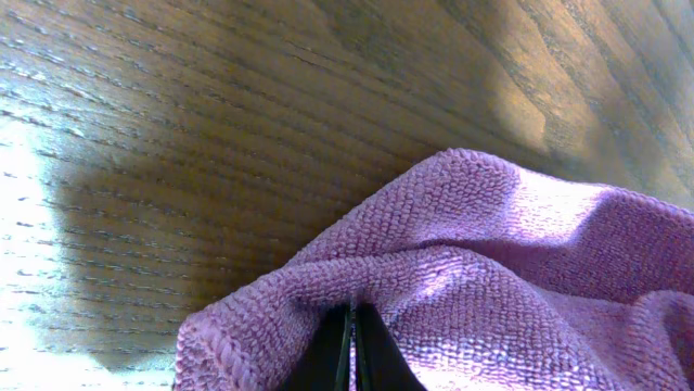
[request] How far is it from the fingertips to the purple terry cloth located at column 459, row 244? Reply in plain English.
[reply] The purple terry cloth located at column 459, row 244 sits 38 mm from the gripper's fingertips.
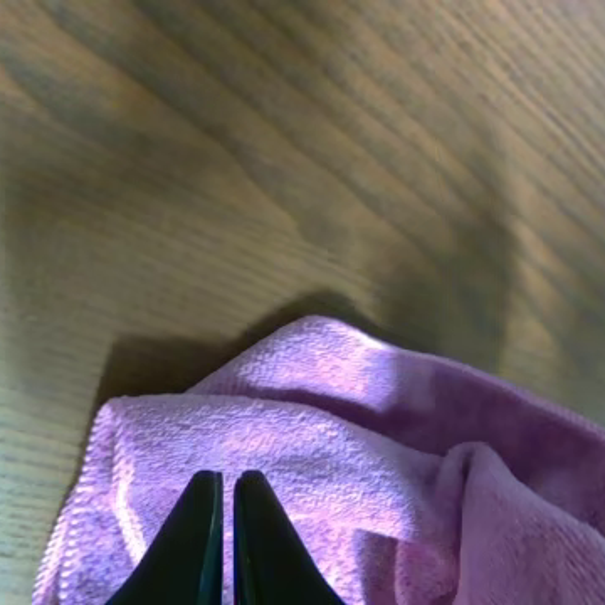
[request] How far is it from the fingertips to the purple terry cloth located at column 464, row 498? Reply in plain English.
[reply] The purple terry cloth located at column 464, row 498 sits 120 mm from the gripper's fingertips.
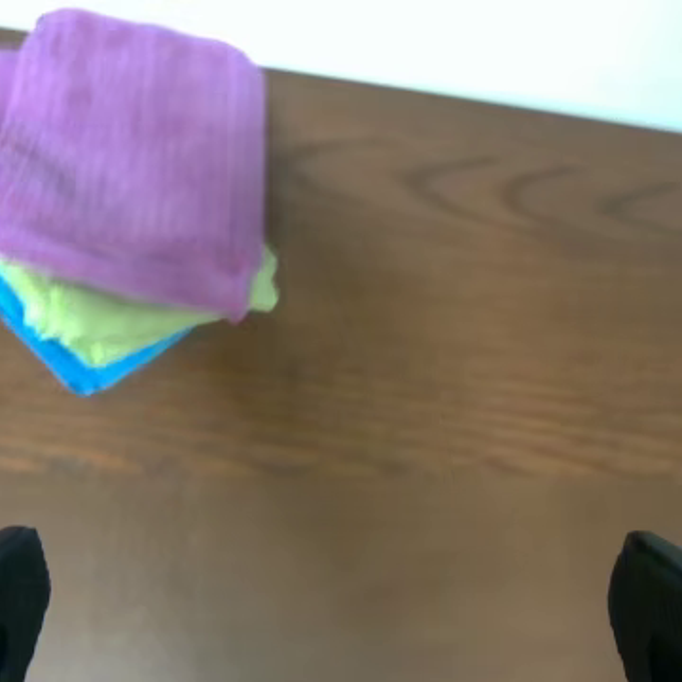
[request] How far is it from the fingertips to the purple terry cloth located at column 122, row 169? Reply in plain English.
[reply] The purple terry cloth located at column 122, row 169 sits 283 mm from the gripper's fingertips.
